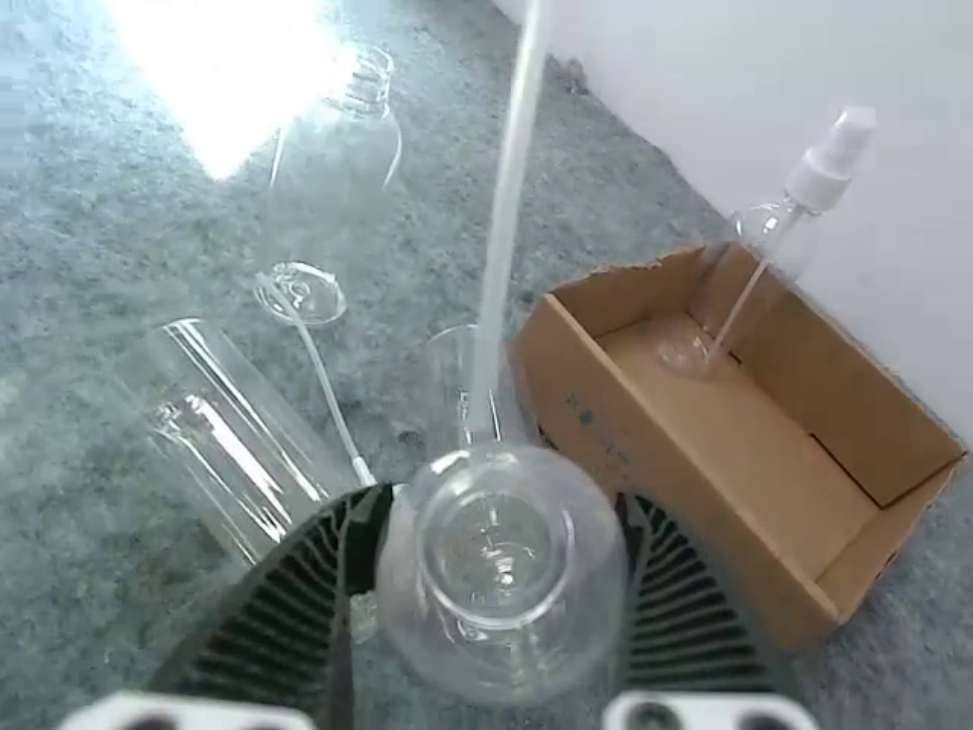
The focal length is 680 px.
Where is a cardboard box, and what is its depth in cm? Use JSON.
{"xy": [795, 457], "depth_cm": 35.5}
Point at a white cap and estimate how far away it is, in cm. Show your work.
Pixel: (818, 178)
Edges: (818, 143), (853, 168)
Span in the image = √((853 - 818)² + (168 - 143)²) = 43 px
Real span ≈ 1.7 cm
Depth = focal length · real span / span in the image = 680 · 1.7 / 43 = 26.9 cm
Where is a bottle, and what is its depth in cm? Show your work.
Pixel: (779, 231)
Edges: (733, 214), (809, 259)
Span in the image = √((809 - 733)² + (259 - 214)²) = 88 px
Real span ≈ 4.0 cm
Depth = focal length · real span / span in the image = 680 · 4.0 / 88 = 30.9 cm
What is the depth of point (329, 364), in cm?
28.3
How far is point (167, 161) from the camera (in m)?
0.326
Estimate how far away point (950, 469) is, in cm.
31.5
